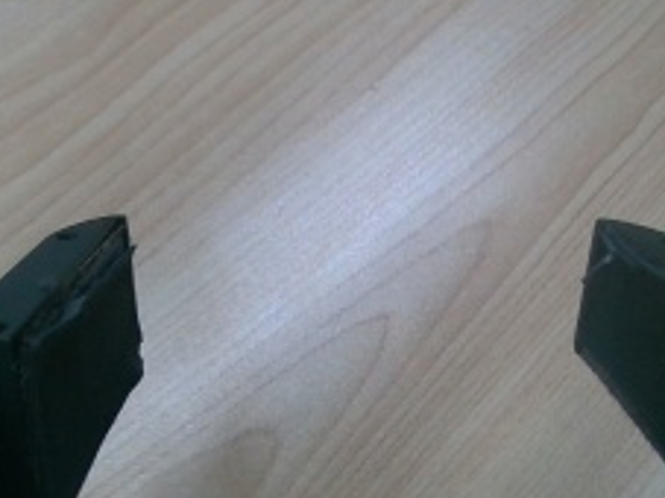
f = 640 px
Estimate depth: the spot at pixel (496, 256). Use inches. A rough figure will do. Digits only.

7

What is the true 3D distance from the spot at pixel (426, 136) to the spot at pixel (476, 24) in inches? A rough figure will do. Digits only.

2

Let me know the depth of the spot at pixel (476, 24). Use inches. A rough figure will do. Digits only.

8

Estimate the extra distance from the camera to the spot at pixel (537, 33) compared with the spot at pixel (604, 452). Use inches. A rough figure will do. Digits only.

2

Is the spot at pixel (473, 39) more remote from the camera than the spot at pixel (563, 241)? (yes/no)

Yes.

Find the depth of the spot at pixel (426, 136). Use inches. A rough figure will do. Digits only.

7

Any idea how far the spot at pixel (563, 241) is from the spot at pixel (604, 452) in inches? A rough figure will do. Digits only.

2

